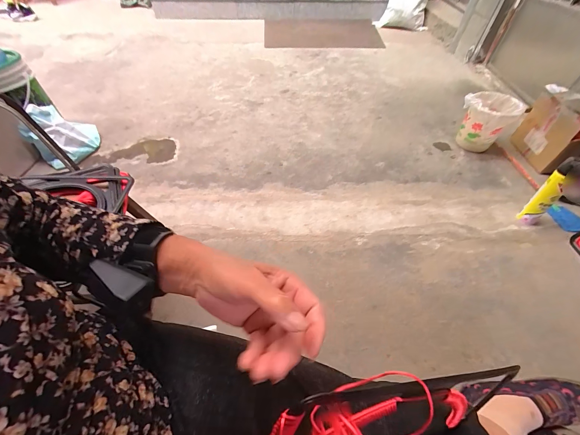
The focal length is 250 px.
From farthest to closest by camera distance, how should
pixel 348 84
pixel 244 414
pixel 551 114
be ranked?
pixel 348 84, pixel 551 114, pixel 244 414

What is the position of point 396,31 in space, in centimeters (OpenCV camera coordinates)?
(86.2, -151.0, 207.2)

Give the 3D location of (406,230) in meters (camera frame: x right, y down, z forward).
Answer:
(0.458, 0.050, 1.002)

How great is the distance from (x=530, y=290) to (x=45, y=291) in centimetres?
119.2

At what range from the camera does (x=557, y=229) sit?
972 mm

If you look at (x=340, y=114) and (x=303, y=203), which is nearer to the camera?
(x=303, y=203)

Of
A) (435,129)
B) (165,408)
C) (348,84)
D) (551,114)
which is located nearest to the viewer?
(165,408)

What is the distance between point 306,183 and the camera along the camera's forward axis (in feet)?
3.99

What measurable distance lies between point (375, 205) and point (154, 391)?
1020mm

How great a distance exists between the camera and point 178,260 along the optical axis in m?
0.26

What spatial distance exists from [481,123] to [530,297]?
79.2cm

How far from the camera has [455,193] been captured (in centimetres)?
114.4

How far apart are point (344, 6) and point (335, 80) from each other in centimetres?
53.9

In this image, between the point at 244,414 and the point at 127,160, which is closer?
the point at 244,414

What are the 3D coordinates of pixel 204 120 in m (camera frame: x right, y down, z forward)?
(-0.542, -0.615, 1.614)

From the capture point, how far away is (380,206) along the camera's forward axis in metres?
1.10

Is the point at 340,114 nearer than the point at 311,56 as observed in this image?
Yes

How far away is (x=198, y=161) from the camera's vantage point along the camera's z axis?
140.1 centimetres

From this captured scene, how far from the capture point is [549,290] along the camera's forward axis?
2.750ft

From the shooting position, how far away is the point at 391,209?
108.9cm

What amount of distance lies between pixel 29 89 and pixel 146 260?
160.0 cm

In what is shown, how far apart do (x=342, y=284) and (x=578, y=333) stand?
705 millimetres

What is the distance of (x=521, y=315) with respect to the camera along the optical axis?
0.79 metres
